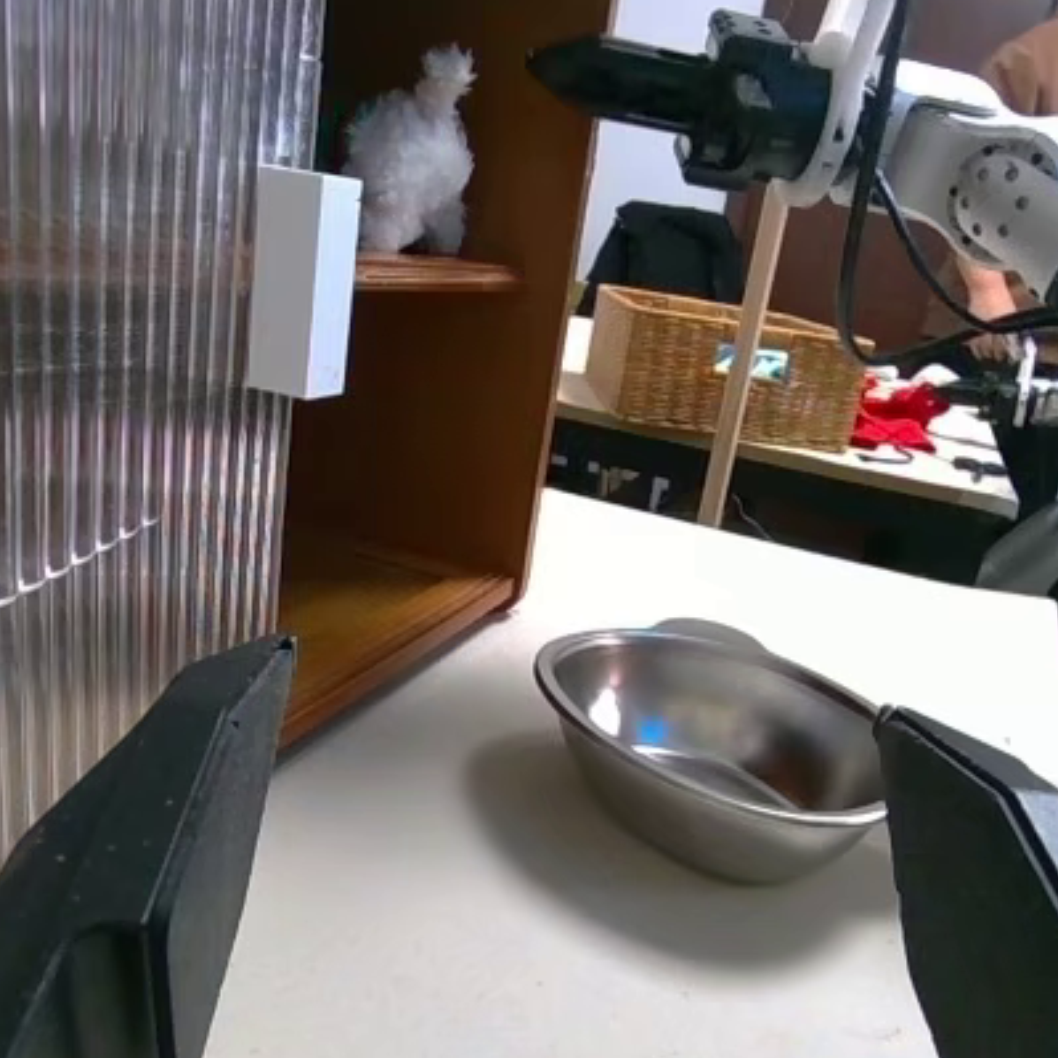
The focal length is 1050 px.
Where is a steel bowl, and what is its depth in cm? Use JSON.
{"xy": [717, 746], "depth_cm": 40.4}
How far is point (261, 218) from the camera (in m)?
0.250
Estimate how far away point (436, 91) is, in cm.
38.8
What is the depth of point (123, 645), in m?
0.254
